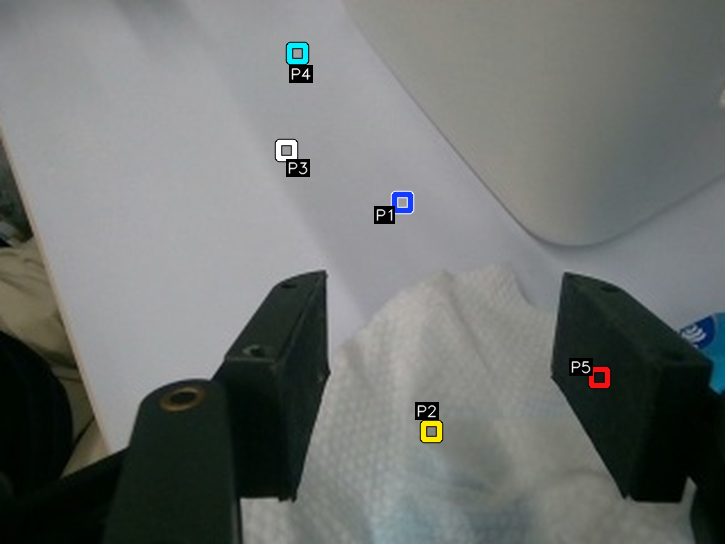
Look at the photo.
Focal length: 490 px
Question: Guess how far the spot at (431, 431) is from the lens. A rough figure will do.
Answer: 197 millimeters from the camera.

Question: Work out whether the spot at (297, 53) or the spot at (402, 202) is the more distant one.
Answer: It's the spot at (297, 53).

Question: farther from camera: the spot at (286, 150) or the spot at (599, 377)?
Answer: The spot at (286, 150) is the farther one.

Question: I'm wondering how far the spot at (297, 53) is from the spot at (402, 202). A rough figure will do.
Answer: approx 140 millimeters

